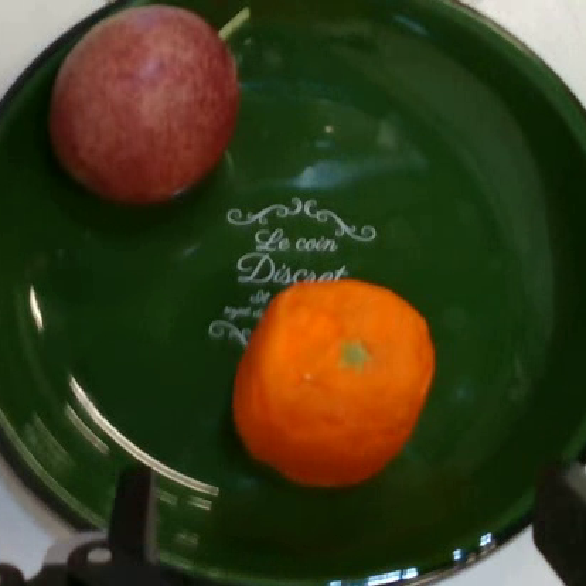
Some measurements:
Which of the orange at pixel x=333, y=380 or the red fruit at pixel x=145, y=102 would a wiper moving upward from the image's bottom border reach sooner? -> the orange
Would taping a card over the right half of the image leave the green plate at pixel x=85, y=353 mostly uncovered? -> yes
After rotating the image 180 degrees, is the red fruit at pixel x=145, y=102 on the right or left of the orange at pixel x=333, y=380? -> right
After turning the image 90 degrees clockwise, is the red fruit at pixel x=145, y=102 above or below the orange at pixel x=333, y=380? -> above
